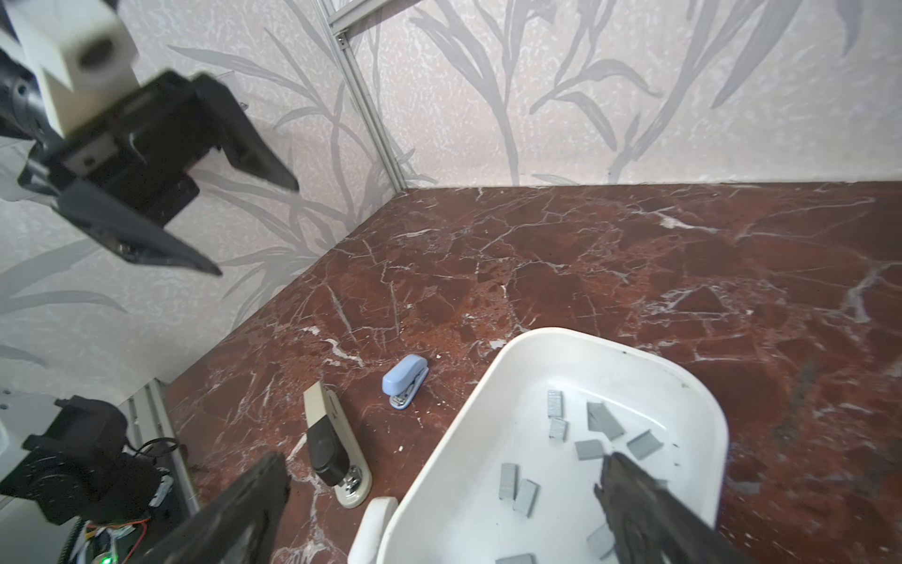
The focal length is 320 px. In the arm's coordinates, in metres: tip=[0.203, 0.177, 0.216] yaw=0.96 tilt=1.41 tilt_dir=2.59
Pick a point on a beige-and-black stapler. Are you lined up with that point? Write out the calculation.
Beige-and-black stapler: at (336, 449)
Where the gripper would land if lowered vertically: below the image
Error right in the image: about -0.160 m
Error up in the image: about 0.109 m
Image right, in the arm's axes = (cos(yaw), sin(yaw)) = (cos(0.96), sin(0.96)) = (0.574, 0.819)
Image up, in the arm's axes = (-sin(yaw), cos(yaw)) = (-0.819, 0.574)
Move = error right * image right + error up * image up = -0.160 * (0.574, 0.819) + 0.109 * (-0.819, 0.574) = (-0.181, -0.068) m
Goal = tip + move = (0.203, 0.177) + (-0.181, -0.068) = (0.022, 0.109) m
Length of the move = sqrt((-0.181)^2 + (-0.068)^2) = 0.193 m
Lined up (within 0.02 m)? 0.193 >= 0.02, so no
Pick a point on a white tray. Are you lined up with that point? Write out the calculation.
White tray: at (461, 429)
Where the gripper would land if lowered vertically: below the image
Error right in the image: about -0.035 m
Error up in the image: about 0.101 m
Image right, in the arm's axes = (cos(yaw), sin(yaw)) = (cos(0.96), sin(0.96)) = (0.574, 0.819)
Image up, in the arm's axes = (-sin(yaw), cos(yaw)) = (-0.819, 0.574)
Move = error right * image right + error up * image up = -0.035 * (0.574, 0.819) + 0.101 * (-0.819, 0.574) = (-0.103, 0.029) m
Goal = tip + move = (0.203, 0.177) + (-0.103, 0.029) = (0.100, 0.206) m
Length of the move = sqrt((-0.103)^2 + 0.029^2) = 0.107 m
Lined up (within 0.02 m)? 0.107 >= 0.02, so no
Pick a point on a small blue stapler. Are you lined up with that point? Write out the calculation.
Small blue stapler: at (405, 381)
Where the gripper would land if lowered vertically: below the image
Error right in the image: about -0.107 m
Error up in the image: about 0.188 m
Image right, in the arm's axes = (cos(yaw), sin(yaw)) = (cos(0.96), sin(0.96)) = (0.574, 0.819)
Image up, in the arm's axes = (-sin(yaw), cos(yaw)) = (-0.819, 0.574)
Move = error right * image right + error up * image up = -0.107 * (0.574, 0.819) + 0.188 * (-0.819, 0.574) = (-0.215, 0.020) m
Goal = tip + move = (0.203, 0.177) + (-0.215, 0.020) = (-0.012, 0.197) m
Length of the move = sqrt((-0.215)^2 + 0.020^2) = 0.216 m
Lined up (within 0.02 m)? 0.216 >= 0.02, so no
